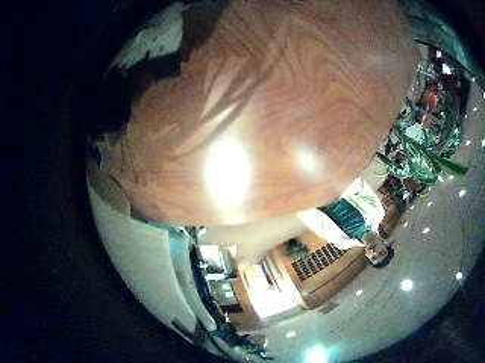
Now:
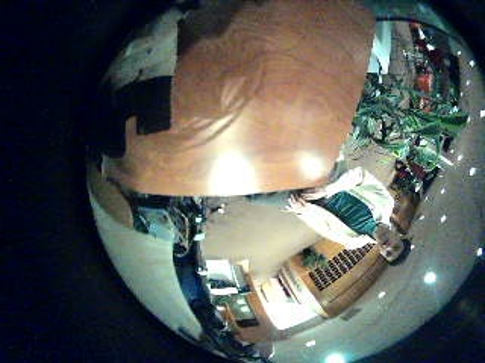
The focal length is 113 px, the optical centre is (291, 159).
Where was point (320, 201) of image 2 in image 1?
[321, 206]
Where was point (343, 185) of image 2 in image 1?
[344, 194]
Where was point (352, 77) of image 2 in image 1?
[388, 121]
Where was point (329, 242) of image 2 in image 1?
[314, 235]
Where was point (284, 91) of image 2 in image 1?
[340, 141]
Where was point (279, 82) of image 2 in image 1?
[340, 133]
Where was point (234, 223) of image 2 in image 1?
hidden
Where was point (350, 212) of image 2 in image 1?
[346, 218]
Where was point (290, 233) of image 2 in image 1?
[280, 224]
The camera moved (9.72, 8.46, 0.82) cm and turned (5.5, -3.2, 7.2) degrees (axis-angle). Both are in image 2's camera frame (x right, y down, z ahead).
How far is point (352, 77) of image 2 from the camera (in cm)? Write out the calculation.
Match in image 1: (388, 121)
Lens distortion: too large to triangulate
Depth ≈ 20.4 cm
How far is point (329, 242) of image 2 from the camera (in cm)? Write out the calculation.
Match in image 1: (314, 235)
Lens distortion: too large to triangulate
Depth ≈ 374.8 cm
